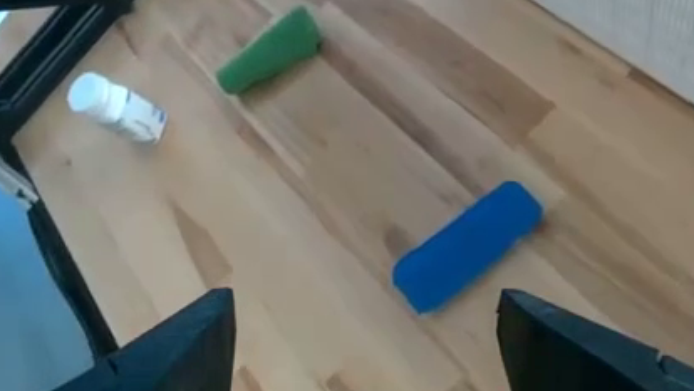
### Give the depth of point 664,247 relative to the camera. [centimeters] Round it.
approximately 35 cm

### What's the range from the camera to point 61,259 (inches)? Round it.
approximately 22 in

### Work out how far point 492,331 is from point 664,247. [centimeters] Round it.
approximately 12 cm

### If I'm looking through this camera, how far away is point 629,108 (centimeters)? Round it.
approximately 38 cm

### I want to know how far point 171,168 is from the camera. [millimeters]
approximately 529 mm

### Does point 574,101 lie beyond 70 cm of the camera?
no

